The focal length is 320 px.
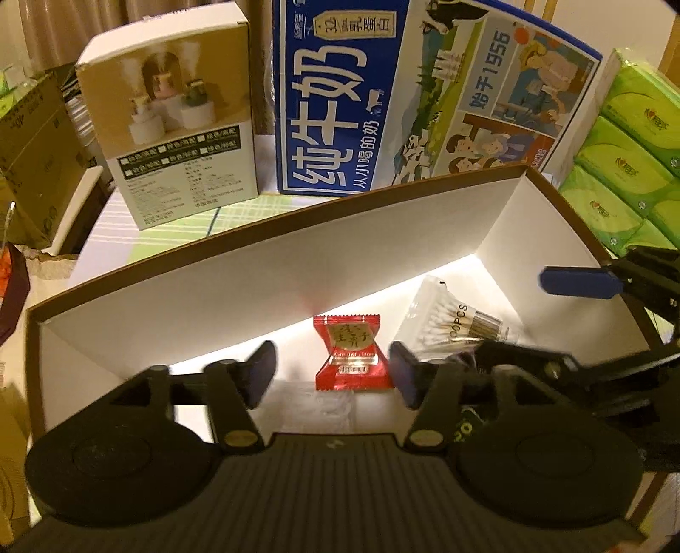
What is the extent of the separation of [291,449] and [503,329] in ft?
0.680

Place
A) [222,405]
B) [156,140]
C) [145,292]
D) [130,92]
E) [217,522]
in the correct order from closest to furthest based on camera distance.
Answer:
1. [217,522]
2. [222,405]
3. [145,292]
4. [130,92]
5. [156,140]

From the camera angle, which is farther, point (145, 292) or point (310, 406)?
point (310, 406)

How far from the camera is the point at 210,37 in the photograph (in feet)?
0.533

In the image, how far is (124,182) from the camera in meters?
0.225

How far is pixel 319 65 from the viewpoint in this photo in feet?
0.658

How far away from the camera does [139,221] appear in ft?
0.872

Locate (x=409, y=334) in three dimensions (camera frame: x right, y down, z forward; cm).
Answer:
(6.0, 5.1, 24.1)

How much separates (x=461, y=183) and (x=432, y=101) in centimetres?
9.3

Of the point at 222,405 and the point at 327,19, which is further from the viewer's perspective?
the point at 327,19

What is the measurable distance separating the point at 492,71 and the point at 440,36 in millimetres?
53

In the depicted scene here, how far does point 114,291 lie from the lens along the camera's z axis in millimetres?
125

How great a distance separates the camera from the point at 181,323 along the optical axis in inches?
6.70

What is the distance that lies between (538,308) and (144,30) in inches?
15.60

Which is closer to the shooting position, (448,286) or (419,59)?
(419,59)

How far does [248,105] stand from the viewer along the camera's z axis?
0.224 metres

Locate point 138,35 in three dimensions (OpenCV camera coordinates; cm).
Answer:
(-14.4, -17.2, 15.0)

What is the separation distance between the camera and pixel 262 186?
0.318m

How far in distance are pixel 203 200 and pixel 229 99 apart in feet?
0.354

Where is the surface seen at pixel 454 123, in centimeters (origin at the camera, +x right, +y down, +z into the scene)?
(10.5, -12.7, 24.1)

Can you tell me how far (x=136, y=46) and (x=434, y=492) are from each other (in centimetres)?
26.6

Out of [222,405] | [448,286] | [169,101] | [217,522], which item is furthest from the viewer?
[448,286]

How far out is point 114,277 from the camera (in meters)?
0.122
